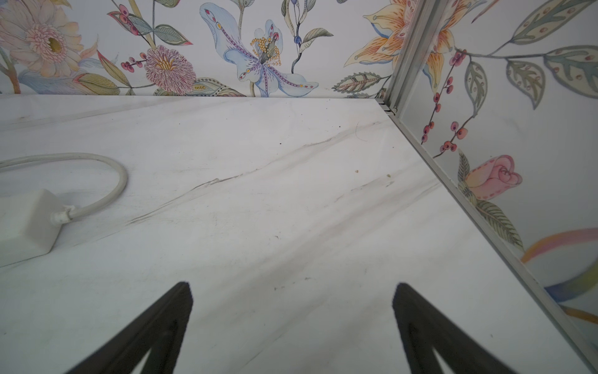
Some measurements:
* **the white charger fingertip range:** 23 centimeters
